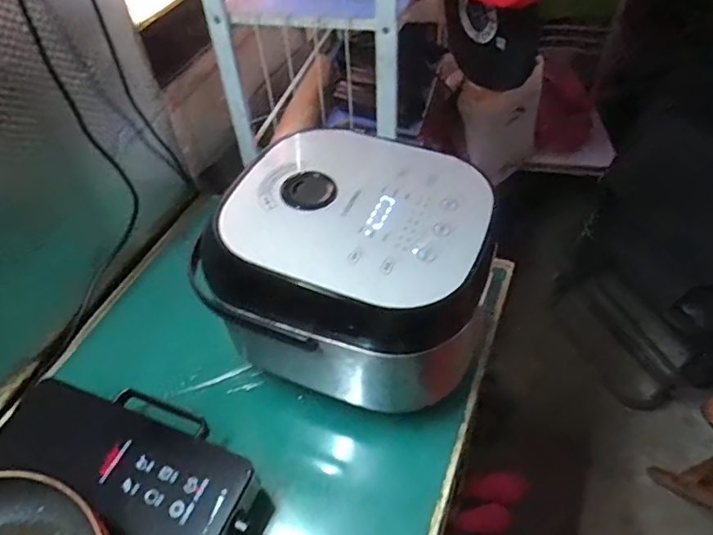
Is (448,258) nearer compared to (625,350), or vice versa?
(448,258)

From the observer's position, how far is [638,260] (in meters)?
1.79

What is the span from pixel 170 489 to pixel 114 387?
22.3cm

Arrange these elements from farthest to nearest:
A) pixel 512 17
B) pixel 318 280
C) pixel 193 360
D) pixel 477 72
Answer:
1. pixel 477 72
2. pixel 512 17
3. pixel 193 360
4. pixel 318 280

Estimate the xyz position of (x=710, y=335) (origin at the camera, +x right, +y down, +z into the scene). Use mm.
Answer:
(974, 188, 1454)

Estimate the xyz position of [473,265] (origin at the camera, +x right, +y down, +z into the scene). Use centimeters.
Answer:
(11.7, -0.2, 52.7)

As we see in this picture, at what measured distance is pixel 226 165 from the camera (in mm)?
1021

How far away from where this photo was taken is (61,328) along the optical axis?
2.613ft

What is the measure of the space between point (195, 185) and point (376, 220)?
57.2 cm

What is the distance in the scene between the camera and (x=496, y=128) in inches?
65.67

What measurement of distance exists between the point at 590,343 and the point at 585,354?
4.1 centimetres

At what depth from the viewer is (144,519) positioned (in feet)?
1.82

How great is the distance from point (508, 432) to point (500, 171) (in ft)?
2.98

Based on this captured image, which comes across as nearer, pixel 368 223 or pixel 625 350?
pixel 368 223

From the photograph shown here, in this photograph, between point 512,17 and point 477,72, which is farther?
point 477,72

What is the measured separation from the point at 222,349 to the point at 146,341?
135 millimetres

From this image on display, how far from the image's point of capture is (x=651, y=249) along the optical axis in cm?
174.8

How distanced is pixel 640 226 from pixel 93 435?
1716mm

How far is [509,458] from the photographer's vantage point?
1.86 meters

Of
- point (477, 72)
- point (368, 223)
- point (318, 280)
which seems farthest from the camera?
point (477, 72)

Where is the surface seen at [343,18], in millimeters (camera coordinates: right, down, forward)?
(-19, -365, 775)

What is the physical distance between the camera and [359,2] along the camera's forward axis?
0.74 metres

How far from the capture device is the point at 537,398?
1840mm
